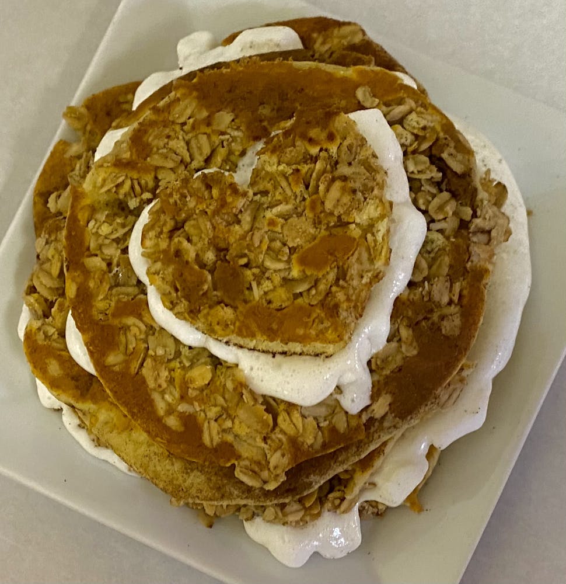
<question>Judging by the image, how wide do you think the breakfast food at <264, 272> is?
1. 315 mm
2. 160 mm</question>
<answer>2</answer>
